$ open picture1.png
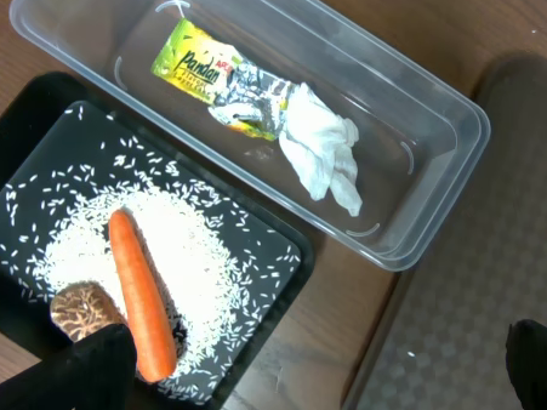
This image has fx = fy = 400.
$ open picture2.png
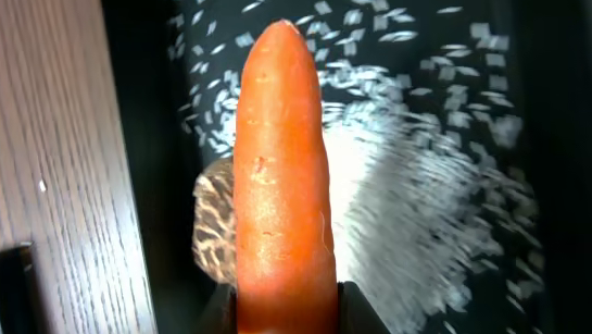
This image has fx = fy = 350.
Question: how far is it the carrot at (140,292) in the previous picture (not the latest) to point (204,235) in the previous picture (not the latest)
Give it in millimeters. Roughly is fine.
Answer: 68 mm.

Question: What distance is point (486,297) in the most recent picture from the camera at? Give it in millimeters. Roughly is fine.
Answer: 173 mm.

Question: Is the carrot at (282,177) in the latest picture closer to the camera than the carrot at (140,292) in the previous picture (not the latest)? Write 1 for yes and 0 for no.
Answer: 1

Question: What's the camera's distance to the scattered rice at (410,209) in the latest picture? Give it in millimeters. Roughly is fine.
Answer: 176 mm.

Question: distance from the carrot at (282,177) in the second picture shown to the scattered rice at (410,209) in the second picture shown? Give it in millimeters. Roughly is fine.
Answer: 113 mm.

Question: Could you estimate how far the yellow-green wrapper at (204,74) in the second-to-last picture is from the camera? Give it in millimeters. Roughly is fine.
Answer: 360 mm.

